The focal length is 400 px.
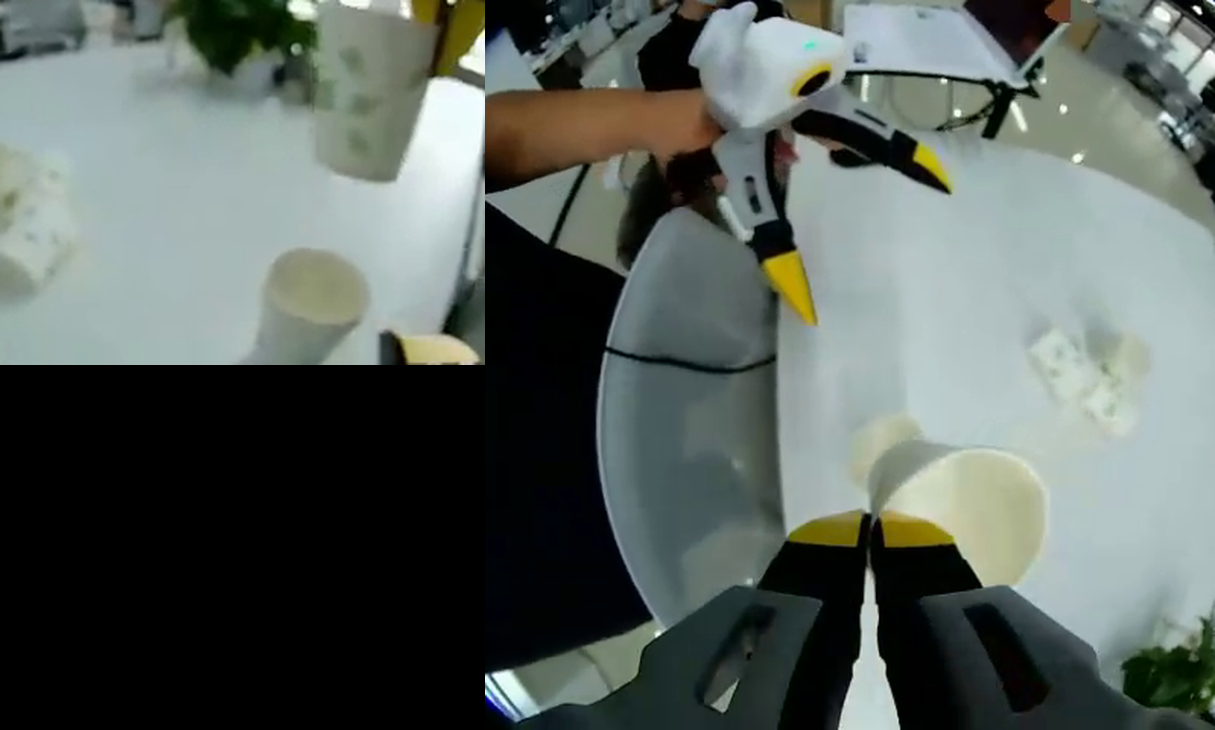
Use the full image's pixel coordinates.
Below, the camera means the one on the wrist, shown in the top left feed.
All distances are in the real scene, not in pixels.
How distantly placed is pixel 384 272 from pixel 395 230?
0.319 feet

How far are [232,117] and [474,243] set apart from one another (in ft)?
1.66

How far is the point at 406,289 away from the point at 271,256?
15.8 cm

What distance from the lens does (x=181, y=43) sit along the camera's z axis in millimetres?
896

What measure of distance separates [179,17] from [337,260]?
756 millimetres

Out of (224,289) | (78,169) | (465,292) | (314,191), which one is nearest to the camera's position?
(224,289)

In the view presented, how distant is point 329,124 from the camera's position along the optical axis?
203 mm

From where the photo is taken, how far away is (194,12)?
819mm

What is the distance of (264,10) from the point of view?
0.78 metres

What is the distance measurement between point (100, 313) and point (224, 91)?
0.71 meters

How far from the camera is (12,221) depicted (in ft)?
1.02

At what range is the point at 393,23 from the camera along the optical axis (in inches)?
6.47

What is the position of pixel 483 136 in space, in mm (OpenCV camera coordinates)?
(710, -119, 1000)

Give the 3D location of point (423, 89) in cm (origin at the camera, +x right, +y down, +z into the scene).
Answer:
(9.5, -4.5, 18.6)

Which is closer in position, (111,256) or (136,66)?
(111,256)

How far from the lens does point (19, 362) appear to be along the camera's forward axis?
0.815 feet

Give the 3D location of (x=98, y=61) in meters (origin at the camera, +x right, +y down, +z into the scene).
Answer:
(-0.418, -0.364, 1.100)

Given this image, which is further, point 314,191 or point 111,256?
point 314,191

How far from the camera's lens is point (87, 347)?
0.28 m

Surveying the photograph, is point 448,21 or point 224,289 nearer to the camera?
point 448,21

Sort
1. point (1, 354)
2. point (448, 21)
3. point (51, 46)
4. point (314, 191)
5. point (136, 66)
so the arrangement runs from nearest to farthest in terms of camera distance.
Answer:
point (448, 21)
point (1, 354)
point (314, 191)
point (136, 66)
point (51, 46)

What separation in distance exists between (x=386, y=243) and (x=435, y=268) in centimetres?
7.2

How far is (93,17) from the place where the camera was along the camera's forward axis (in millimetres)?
2568
